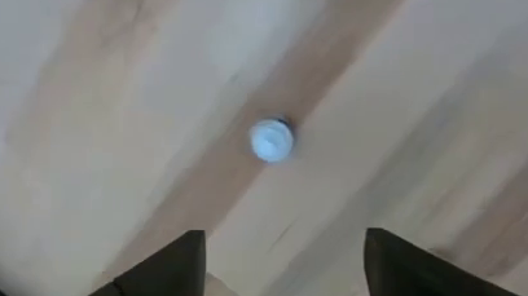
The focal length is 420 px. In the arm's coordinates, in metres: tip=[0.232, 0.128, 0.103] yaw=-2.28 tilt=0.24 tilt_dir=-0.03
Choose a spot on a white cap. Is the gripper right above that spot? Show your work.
White cap: at (271, 133)
Going straight down, the gripper lands at: (302, 180)
Offset right in the image ≈ -0.014 m
Offset up in the image ≈ 0.025 m
Image right, in the arm's axes = (cos(yaw), sin(yaw)) = (cos(-2.28), sin(-2.28)) = (-0.651, -0.759)
Image up, in the arm's axes = (-sin(yaw), cos(yaw)) = (0.759, -0.651)
Move = offset right × image right + offset up × image up = -0.014 × (-0.651, -0.759) + 0.025 × (0.759, -0.651) = (0.028, -0.006) m
New position = tip + move = (0.232, 0.128) + (0.028, -0.006) = (0.260, 0.122) m
Distance to move = √(0.028² + (-0.006)²) = 0.029 m
Lined up (within 0.02 m)? 0.029 ≥ 0.02, so no
